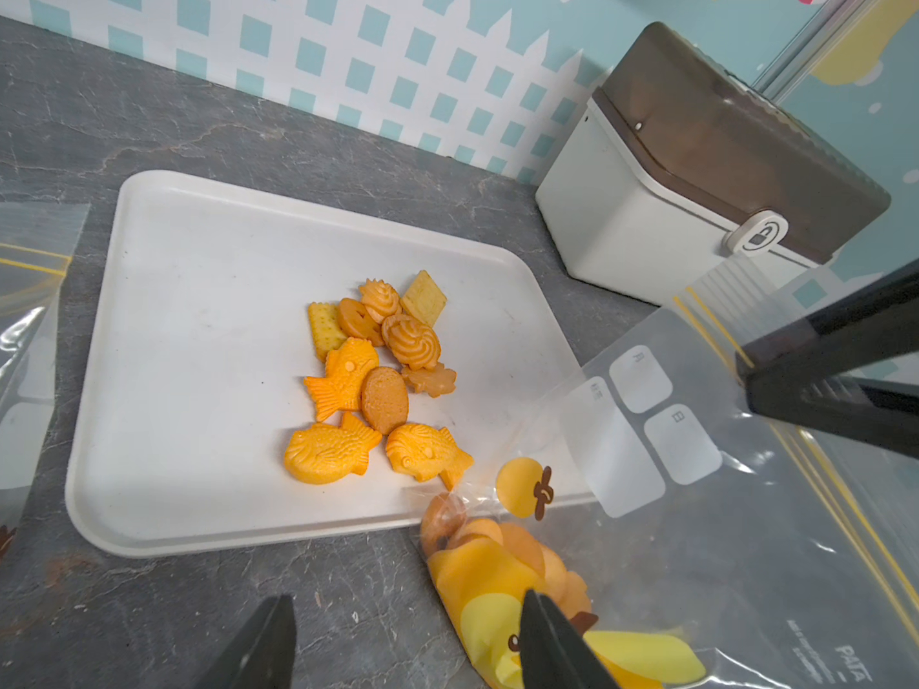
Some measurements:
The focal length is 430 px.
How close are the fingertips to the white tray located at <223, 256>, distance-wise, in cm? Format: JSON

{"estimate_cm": 29.3}

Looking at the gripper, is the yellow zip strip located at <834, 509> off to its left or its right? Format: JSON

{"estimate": "right"}

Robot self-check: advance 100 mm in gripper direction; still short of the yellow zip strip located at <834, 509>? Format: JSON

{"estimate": false}

